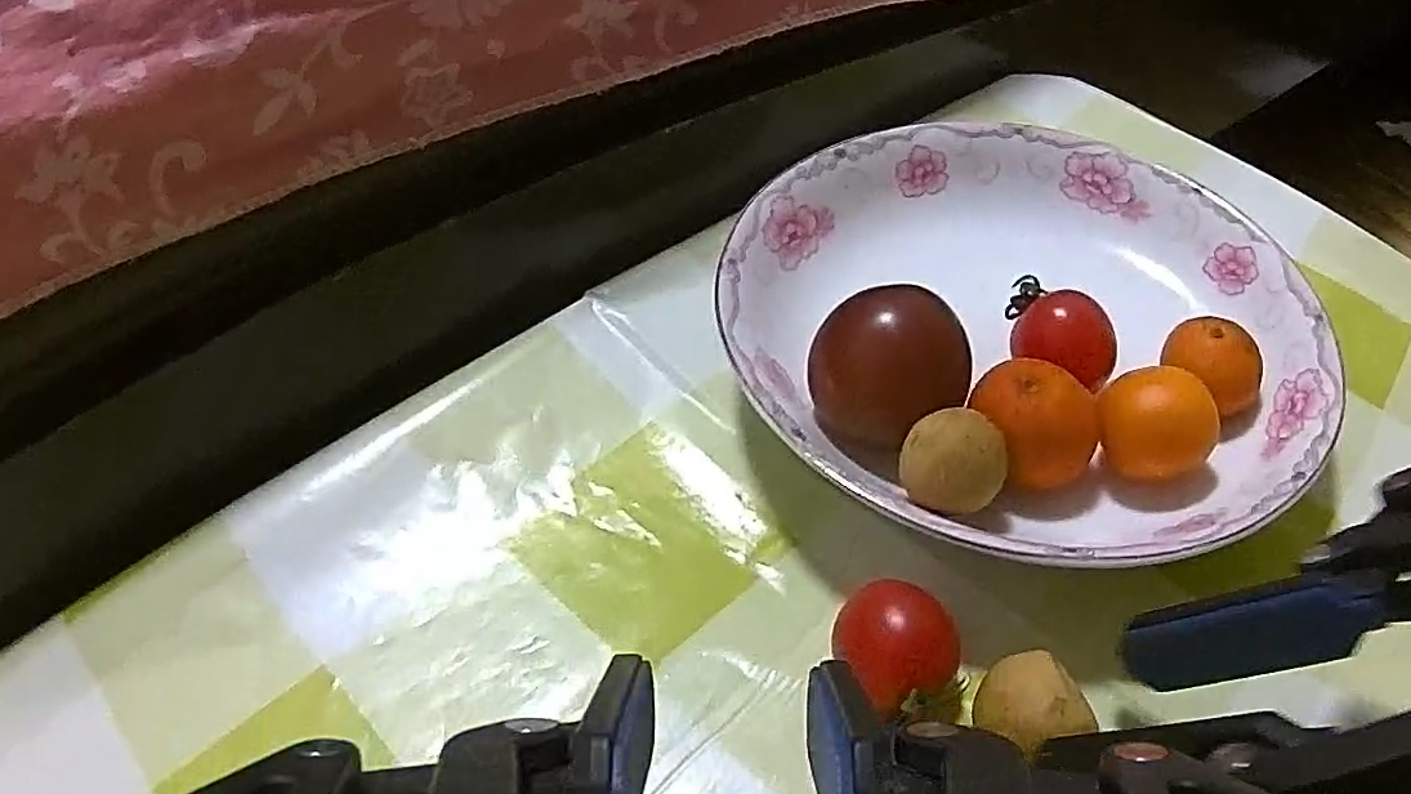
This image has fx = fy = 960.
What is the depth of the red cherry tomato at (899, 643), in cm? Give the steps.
Actual size ≈ 2.8 cm
Edges: (858, 589), (935, 691)
Size in pixels = √((935 − 858)² + (691 − 589)²) = 128 px
Distance = focal length × actual size / size in pixels = 960 × 2.8 / 128 = 21.0 cm
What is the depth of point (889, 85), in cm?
35.3
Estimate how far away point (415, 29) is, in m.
0.235
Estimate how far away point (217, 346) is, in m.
0.229
